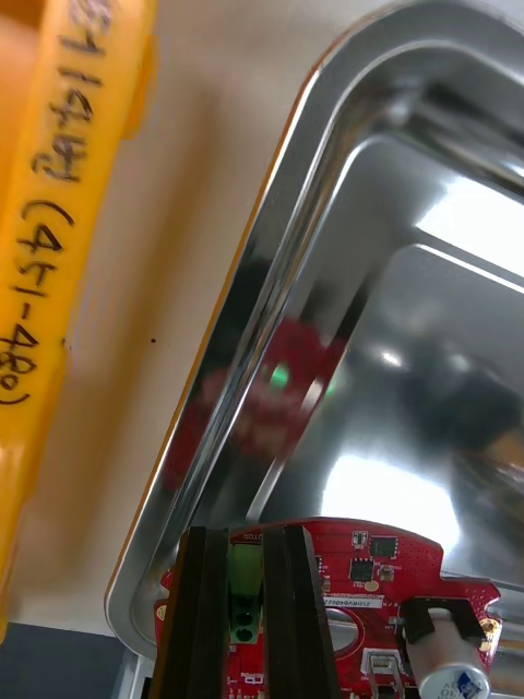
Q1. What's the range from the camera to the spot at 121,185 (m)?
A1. It's 0.141 m away.

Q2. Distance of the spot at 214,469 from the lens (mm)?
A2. The camera is 185 mm from the spot at 214,469.

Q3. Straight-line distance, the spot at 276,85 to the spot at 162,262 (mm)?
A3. Best guess: 69 mm.

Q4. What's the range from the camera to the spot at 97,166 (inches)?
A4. It's 3.0 in away.

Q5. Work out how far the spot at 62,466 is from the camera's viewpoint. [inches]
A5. I'd estimate 7.1 in.

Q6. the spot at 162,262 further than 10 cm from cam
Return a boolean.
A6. true

